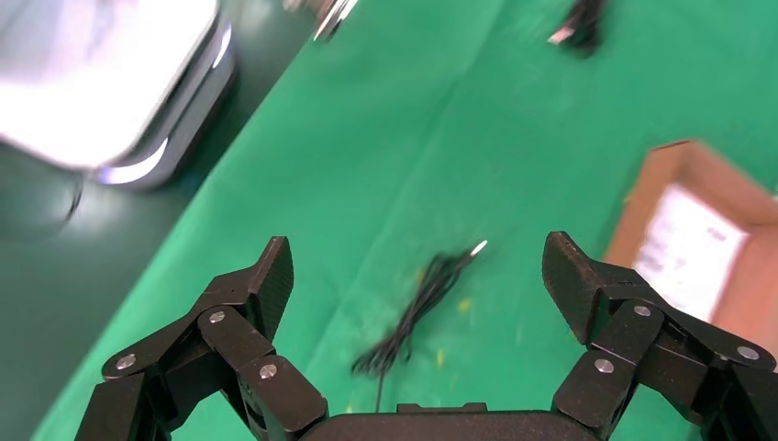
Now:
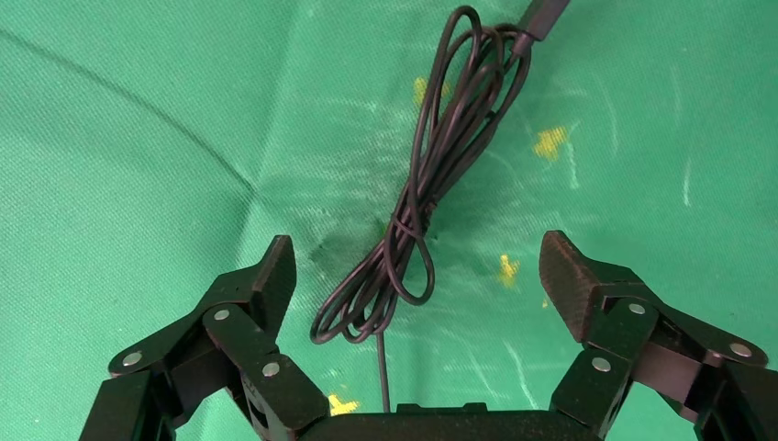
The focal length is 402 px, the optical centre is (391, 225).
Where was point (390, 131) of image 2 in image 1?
[392, 315]
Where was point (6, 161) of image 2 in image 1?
hidden
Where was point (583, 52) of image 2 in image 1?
[468, 294]
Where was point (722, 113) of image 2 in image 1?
[522, 324]
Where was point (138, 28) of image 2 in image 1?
[303, 263]
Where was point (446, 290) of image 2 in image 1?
[407, 390]
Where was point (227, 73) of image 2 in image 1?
[332, 284]
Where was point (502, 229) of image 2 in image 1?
[433, 363]
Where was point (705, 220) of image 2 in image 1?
[519, 369]
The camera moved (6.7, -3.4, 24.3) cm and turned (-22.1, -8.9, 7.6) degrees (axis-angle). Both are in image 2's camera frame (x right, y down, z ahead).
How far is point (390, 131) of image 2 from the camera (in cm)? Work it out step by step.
Same point in image 1: (392, 315)
Lens distortion: small
Without the rotation = (392, 315) rotated by (22.1, 8.9, -7.6) degrees = (457, 153)
Disparity in x = 457 - 390 = 67 px
Pixels from centre = 457 - 391 = 66 px
Depth = (focal length · move right - pixels from centre · move ahead) / disparity = (402 · 6.7 - 66 · 24.3) / 67 = (2693.4 - 1603.8) / 67 = 1089.6 / 67 = 16.3 cm
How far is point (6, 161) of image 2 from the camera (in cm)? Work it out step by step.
Same point in image 1: hidden, so can't triangulate
Estimated depth ≈ 15.9 cm
